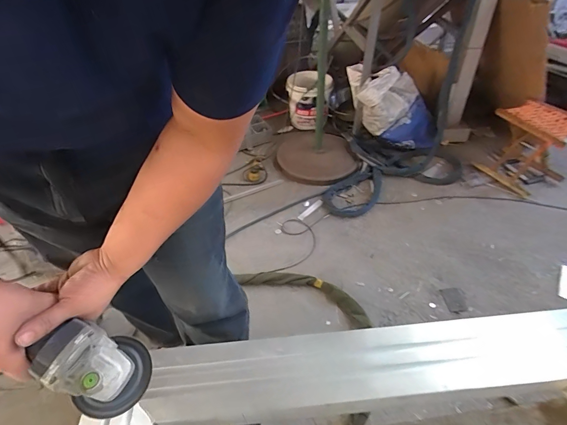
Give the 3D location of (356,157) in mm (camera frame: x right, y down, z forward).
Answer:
(369, -279, 1605)

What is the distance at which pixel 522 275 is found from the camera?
4.081ft

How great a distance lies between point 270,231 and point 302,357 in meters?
0.888

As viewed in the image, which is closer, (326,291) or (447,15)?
(326,291)

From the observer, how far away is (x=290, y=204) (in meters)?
1.469

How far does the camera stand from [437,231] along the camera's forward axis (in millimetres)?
1374

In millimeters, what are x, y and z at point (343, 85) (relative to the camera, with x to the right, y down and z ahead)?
(353, -754, 1873)

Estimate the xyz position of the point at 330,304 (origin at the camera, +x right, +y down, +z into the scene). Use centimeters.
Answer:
(16.4, 32.1, 109.9)

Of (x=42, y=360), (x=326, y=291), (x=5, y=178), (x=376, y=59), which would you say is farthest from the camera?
(x=376, y=59)

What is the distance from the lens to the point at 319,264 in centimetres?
123.4

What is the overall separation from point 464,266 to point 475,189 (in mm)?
510

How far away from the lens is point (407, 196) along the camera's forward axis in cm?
151.4

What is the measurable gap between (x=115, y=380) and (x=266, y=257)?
0.927 metres

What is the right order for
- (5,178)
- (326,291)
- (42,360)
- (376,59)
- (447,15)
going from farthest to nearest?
1. (376,59)
2. (447,15)
3. (326,291)
4. (5,178)
5. (42,360)

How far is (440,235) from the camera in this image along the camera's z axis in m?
1.359

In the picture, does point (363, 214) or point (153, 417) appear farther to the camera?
point (363, 214)

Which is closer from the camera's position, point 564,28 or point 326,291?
point 326,291

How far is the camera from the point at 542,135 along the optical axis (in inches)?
54.69

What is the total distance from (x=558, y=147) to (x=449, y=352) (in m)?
1.401

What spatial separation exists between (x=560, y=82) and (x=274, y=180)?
5.441ft

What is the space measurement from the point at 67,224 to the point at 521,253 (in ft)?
5.145

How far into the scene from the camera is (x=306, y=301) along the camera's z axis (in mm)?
1111

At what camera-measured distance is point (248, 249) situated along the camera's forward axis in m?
1.324
